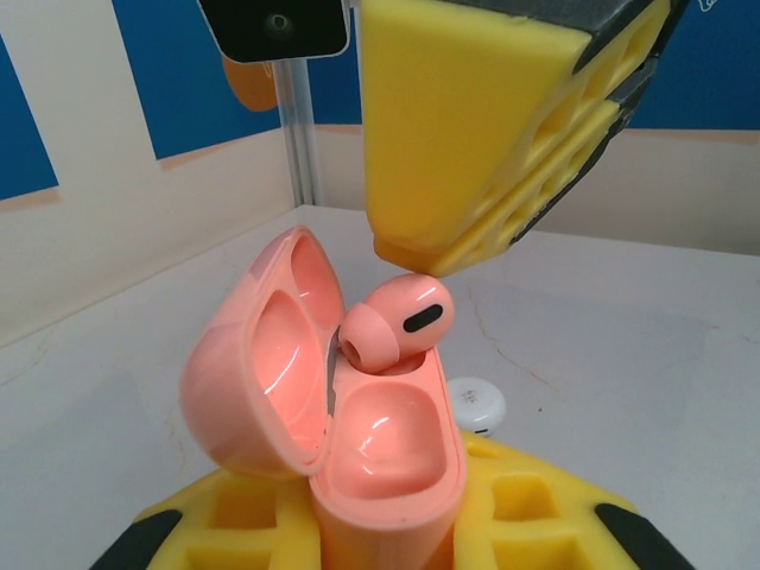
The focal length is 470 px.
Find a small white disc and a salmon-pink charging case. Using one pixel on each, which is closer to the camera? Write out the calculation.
Small white disc: at (479, 404), depth ≈ 30.8 cm
Salmon-pink charging case: at (392, 460), depth ≈ 6.7 cm
Depths: 6.7 < 30.8
Closer: salmon-pink charging case
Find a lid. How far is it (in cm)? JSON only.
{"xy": [257, 404], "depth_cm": 5.4}
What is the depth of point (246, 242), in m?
0.667
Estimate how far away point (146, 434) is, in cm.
33.3
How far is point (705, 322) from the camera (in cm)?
40.7
